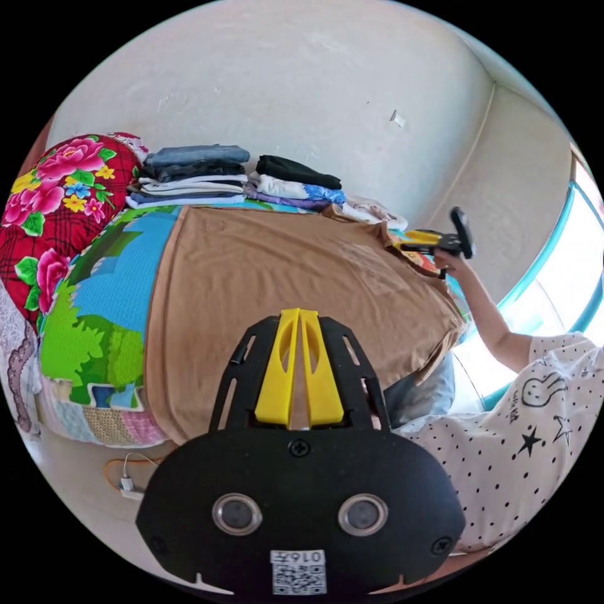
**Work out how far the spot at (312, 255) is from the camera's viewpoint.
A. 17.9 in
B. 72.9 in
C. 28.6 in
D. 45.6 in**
A

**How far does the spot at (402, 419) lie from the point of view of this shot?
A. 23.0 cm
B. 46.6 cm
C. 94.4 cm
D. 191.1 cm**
B

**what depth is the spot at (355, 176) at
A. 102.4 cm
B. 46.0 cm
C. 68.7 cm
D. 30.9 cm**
A

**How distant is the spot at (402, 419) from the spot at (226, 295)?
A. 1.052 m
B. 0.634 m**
B

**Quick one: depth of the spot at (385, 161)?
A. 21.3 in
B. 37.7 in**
B

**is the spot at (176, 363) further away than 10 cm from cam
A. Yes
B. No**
A

